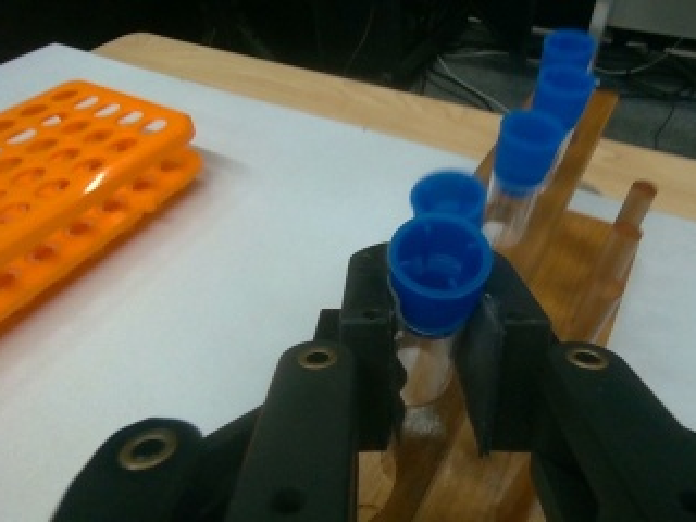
Along the camera's viewing axis, the blue cap near (440,257) is 8.5cm out.
The span of the blue cap near (440,257) from edge to edge is 1.6cm.
The blue-capped tube near (533,133) and the blue cap near (440,257) sit about 6.0cm from each other.
